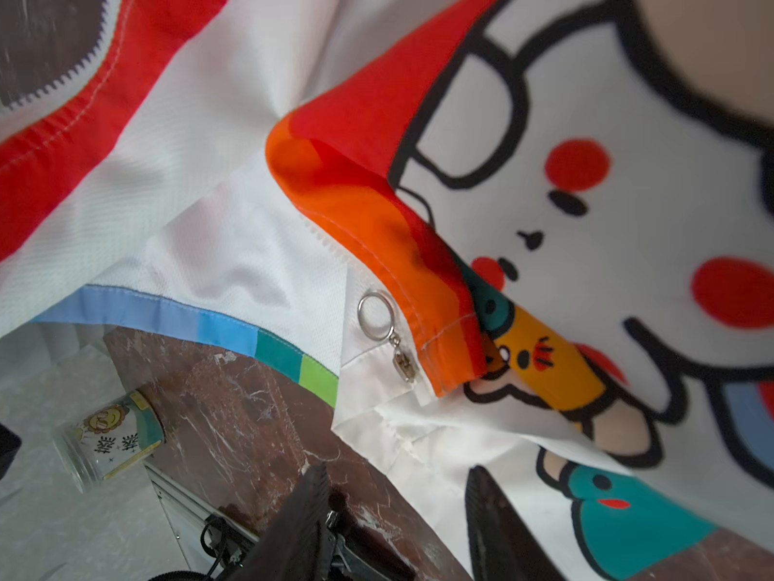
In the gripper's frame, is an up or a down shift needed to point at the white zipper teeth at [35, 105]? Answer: up
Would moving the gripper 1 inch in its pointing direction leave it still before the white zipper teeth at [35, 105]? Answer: yes
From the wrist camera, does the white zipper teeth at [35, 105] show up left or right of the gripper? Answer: left
